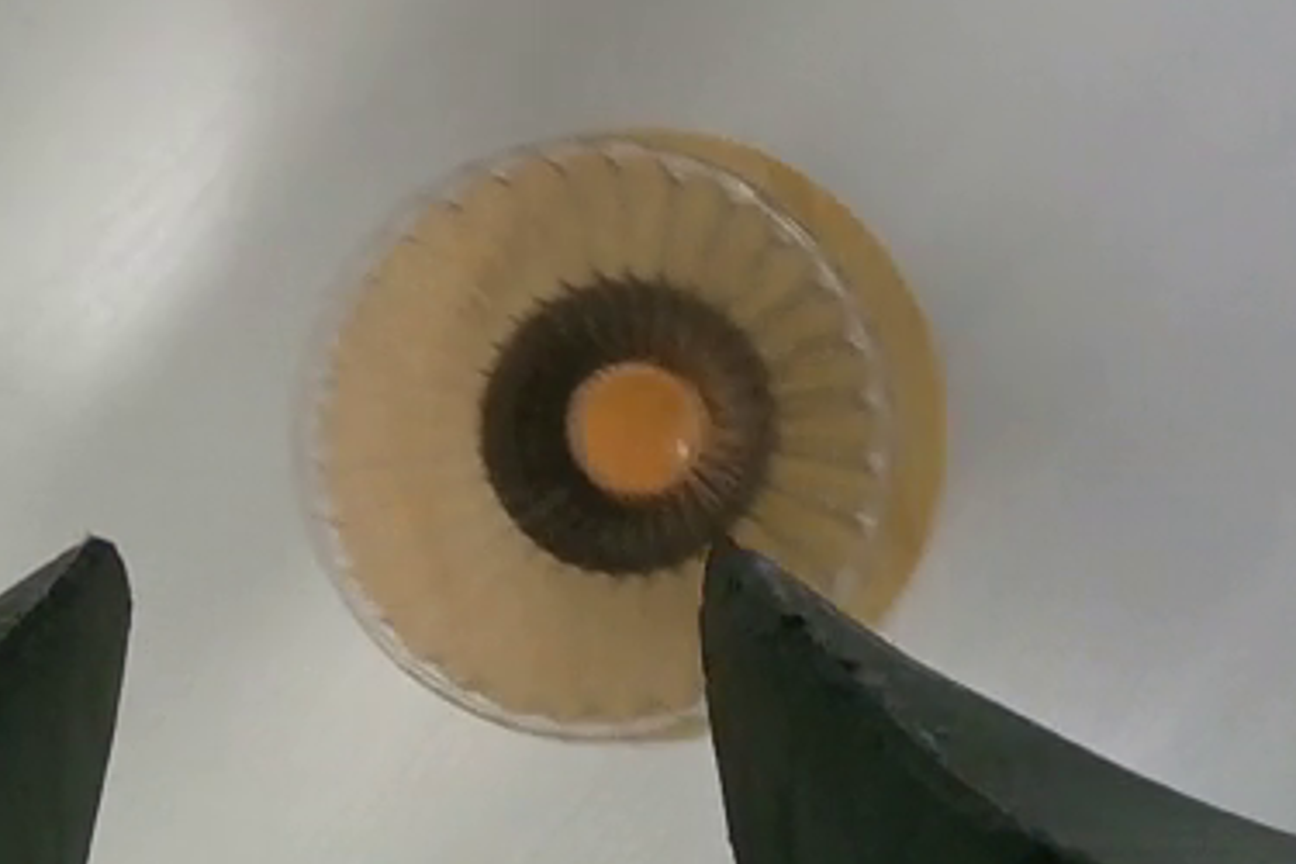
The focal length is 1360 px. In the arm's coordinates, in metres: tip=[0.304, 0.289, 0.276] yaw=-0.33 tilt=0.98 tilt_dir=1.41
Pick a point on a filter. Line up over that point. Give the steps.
Filter: pixel (613, 357)
Spot straight below the gripper: (570, 551)
Offset right in the image ≈ 0.009 m
Offset up in the image ≈ 0.038 m
Image right, in the arm's axes = (cos(yaw), sin(yaw)) = (cos(-0.33), sin(-0.33)) = (0.946, -0.324)
Image up, in the arm's axes = (-sin(yaw), cos(yaw)) = (0.324, 0.946)
Move = offset right × image right + offset up × image up = 0.009 × (0.946, -0.324) + 0.038 × (0.324, 0.946) = (0.021, 0.033) m
Target = tip + move = (0.304, 0.289) + (0.021, 0.033) = (0.325, 0.322) m
Distance to move = √(0.021² + 0.033²) = 0.039 m
Lined up before the move (within 0.02 m)? 0.039 ≥ 0.02, so no
